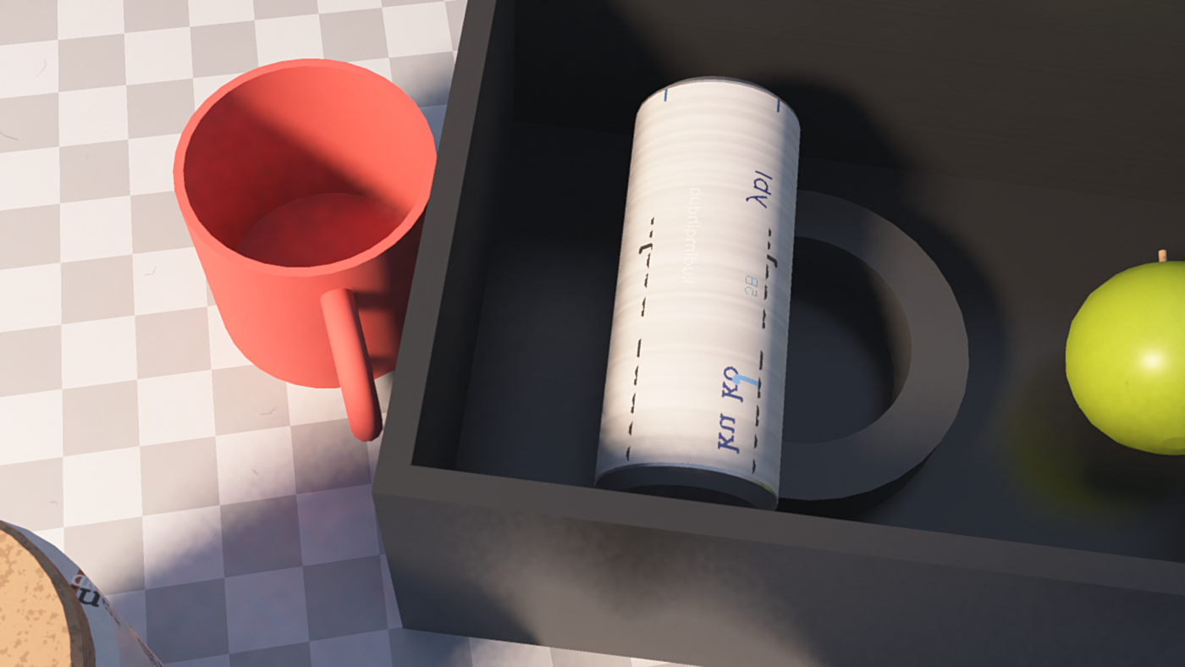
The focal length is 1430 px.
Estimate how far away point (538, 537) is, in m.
0.35
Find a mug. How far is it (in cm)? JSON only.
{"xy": [309, 204], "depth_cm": 50.6}
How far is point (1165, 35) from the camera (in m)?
0.45
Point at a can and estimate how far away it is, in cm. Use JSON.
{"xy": [702, 298], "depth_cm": 40.9}
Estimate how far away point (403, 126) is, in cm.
45.1
